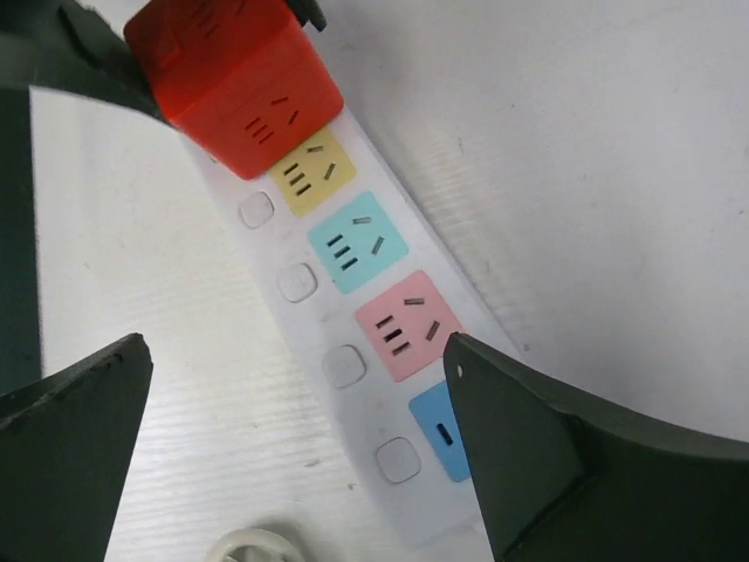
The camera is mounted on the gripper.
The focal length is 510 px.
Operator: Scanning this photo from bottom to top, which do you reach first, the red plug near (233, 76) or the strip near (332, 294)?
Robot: the strip
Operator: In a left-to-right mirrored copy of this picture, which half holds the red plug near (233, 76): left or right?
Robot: right
